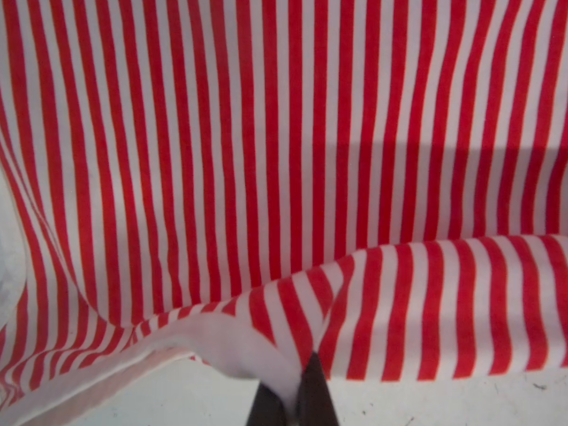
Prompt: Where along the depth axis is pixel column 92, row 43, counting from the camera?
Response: ~12.7 cm

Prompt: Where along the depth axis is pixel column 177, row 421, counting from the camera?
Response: ~18.2 cm

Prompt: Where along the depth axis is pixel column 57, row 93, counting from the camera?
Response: ~13.4 cm

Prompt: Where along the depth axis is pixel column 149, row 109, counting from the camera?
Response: ~13.3 cm

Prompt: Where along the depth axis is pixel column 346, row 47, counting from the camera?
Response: ~11.8 cm

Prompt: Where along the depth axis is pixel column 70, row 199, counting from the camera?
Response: ~14.6 cm

